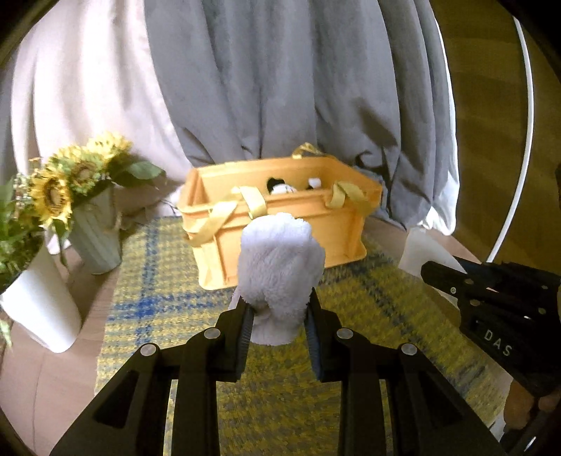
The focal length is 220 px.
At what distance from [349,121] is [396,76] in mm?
169

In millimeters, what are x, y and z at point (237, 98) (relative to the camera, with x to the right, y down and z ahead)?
(-83, -289, 374)

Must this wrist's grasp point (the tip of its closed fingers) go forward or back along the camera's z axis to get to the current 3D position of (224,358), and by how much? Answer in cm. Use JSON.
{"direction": "back", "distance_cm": 6.4}

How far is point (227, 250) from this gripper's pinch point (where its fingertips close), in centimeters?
17.5

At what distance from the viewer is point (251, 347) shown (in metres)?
0.238

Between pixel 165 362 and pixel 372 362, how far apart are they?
0.072 m

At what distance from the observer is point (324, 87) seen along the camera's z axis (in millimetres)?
406

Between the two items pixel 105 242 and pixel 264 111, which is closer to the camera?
pixel 105 242

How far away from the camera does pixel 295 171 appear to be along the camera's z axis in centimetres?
42.2

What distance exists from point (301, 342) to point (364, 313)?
0.102m

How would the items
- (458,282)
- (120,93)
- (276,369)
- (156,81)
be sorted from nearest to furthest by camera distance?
(458,282) < (276,369) < (120,93) < (156,81)

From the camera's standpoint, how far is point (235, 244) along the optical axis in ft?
0.948

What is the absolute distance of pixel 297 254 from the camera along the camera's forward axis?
0.338 feet

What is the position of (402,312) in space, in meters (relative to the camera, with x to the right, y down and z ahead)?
(0.185, 0.109, 0.270)

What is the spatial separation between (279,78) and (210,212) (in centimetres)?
32.0

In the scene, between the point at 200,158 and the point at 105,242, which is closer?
the point at 105,242

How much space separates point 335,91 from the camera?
1.280 ft

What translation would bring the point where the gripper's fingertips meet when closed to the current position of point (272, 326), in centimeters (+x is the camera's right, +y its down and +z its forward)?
(-0.3, 1.5, -1.6)

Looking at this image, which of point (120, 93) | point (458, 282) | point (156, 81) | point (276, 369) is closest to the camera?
point (458, 282)

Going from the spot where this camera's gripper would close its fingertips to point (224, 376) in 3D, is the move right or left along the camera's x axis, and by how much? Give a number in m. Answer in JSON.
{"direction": "left", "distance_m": 0.018}

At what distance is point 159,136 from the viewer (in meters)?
0.410

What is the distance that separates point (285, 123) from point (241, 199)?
0.267m

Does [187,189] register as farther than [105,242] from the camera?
No

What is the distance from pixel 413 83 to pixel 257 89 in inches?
13.24

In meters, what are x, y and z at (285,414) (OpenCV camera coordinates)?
(0.008, 0.181, 0.168)

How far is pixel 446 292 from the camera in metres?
0.111

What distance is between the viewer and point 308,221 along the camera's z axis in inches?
11.46
